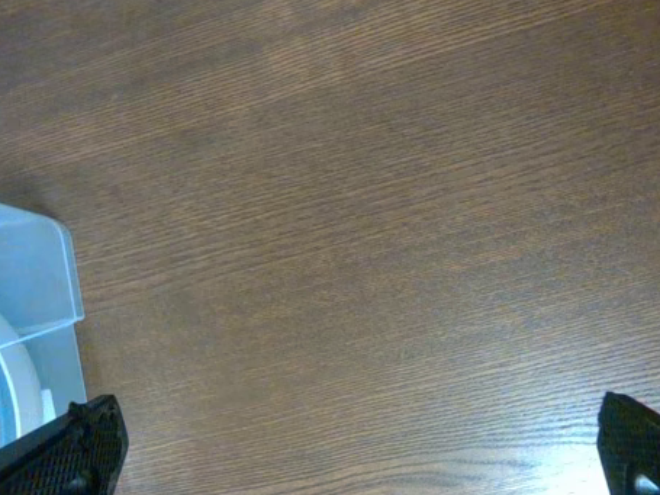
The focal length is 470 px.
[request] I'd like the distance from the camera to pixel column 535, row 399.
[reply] 11.6 inches.
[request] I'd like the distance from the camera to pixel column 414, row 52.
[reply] 12.2 inches.
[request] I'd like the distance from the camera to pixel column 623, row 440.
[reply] 3.1 inches.
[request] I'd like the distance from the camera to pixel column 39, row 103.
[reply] 13.4 inches.
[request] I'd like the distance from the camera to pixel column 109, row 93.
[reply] 13.2 inches.
